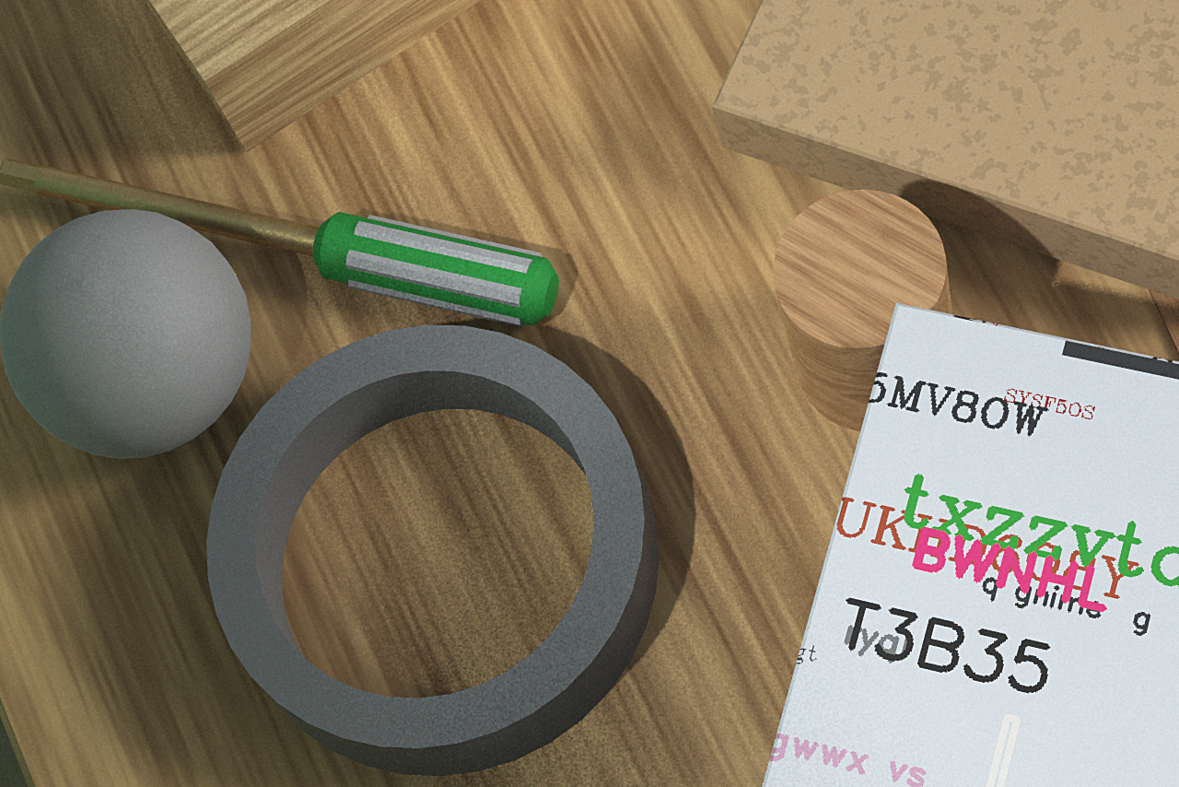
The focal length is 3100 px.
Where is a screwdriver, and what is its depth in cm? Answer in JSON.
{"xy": [344, 247], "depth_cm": 71.8}
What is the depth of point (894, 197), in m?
0.664
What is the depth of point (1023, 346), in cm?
62.6
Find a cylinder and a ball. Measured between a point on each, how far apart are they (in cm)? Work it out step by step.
Cylinder: pixel (853, 291), depth ≈ 65.7 cm
Ball: pixel (125, 334), depth ≈ 67.7 cm
Gap across the image ≈ 15.8 cm
Depth gap = 67.7 - 65.7 = 2.0 cm
Straight-line distance = √(gap across the image² + depth gap²) = √(15.8² + 2.0²) = 15.9 cm
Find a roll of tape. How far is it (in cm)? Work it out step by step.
Position in the image: (361, 406)
Edge pixels: (333, 352), (532, 751)
Apparent size = √((532 - 333)² + (751 - 352)²) = 446 px
Physical size ≈ 10.1 cm
Depth = focal length × physical size / apparent size = 3100 × 10.1 / 446 = 70.2 cm
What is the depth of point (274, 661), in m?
0.675
